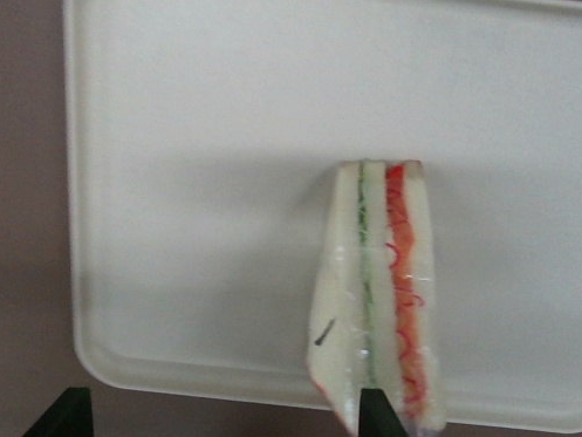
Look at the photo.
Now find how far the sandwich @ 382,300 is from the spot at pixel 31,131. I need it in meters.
0.221 m.
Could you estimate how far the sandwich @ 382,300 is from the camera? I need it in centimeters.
22.6 cm.
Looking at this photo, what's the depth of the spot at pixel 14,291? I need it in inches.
11.3 in.
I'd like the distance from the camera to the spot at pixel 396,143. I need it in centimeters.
27.0 cm.
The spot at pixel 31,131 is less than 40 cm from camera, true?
Yep.
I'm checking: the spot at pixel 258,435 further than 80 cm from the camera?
Nope.
